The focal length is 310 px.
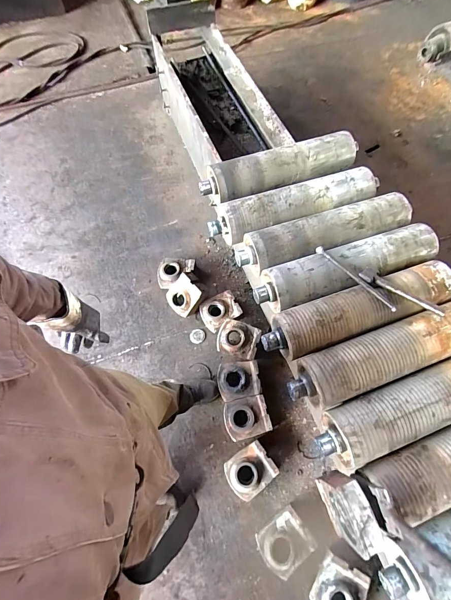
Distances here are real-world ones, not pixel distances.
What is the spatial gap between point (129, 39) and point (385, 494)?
266.7 centimetres

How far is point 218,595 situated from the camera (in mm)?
1159

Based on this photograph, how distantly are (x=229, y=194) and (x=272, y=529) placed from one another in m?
1.32

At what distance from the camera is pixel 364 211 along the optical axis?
1.12 metres

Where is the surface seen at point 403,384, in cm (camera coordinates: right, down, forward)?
(51.4, 24.3, 88.6)

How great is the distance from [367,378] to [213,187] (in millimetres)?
893

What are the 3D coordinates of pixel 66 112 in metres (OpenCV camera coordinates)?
(-0.985, -1.165, 1.971)

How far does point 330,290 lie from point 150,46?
6.273ft

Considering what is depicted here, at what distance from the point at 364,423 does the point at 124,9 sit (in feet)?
8.36

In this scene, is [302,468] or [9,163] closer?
[302,468]

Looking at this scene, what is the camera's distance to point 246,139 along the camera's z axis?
170.6 cm

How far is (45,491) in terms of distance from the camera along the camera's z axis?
0.673 ft

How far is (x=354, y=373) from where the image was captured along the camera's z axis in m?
0.87

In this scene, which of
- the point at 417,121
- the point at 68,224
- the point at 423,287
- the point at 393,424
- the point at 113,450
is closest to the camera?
the point at 113,450

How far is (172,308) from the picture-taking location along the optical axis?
1.58 metres

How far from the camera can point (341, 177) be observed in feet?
3.82

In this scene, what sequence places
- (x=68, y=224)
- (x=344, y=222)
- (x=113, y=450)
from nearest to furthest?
1. (x=113, y=450)
2. (x=344, y=222)
3. (x=68, y=224)

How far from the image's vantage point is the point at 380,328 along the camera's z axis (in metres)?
0.97

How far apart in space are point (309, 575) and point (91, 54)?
292.3 cm

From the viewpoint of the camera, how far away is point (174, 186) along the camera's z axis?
1.84m

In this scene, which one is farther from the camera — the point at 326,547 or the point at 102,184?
the point at 102,184

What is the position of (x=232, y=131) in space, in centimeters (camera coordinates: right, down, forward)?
(3.9, -92.7, 170.9)

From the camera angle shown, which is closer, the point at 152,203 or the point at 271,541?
the point at 271,541
